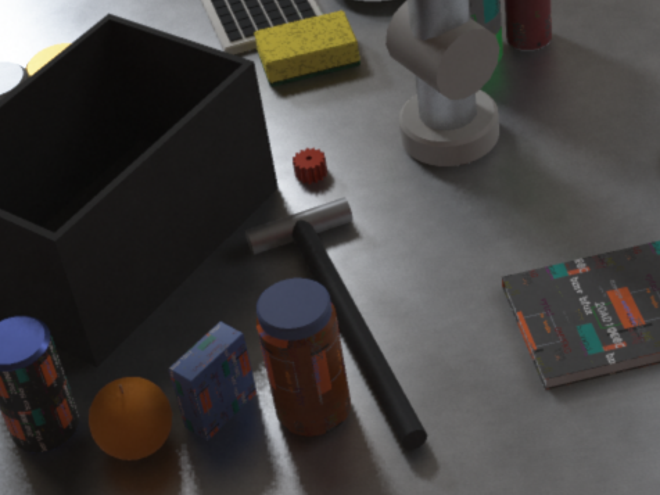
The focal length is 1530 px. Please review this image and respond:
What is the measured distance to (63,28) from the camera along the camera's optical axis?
76.33 inches

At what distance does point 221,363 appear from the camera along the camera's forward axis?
1.38 meters

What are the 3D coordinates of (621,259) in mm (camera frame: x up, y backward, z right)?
(-12, -1492, 285)

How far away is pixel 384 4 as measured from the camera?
188.8 centimetres

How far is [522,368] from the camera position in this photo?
1.43 meters

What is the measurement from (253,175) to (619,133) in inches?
15.72

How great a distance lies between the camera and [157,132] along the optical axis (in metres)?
1.72

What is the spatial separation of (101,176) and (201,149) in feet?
0.74

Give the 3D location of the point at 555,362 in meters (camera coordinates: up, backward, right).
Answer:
(-0.106, -1.406, 0.207)

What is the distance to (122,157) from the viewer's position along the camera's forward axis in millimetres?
1726

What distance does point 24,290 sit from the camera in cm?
148.2

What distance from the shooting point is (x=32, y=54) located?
1904 millimetres

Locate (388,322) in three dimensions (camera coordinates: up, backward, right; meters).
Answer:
(-0.073, -1.490, 0.057)

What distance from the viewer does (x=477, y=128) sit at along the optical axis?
1635 mm
